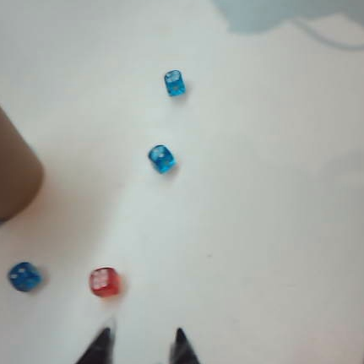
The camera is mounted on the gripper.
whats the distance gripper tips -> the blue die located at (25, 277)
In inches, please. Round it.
I'd put it at 5 in.
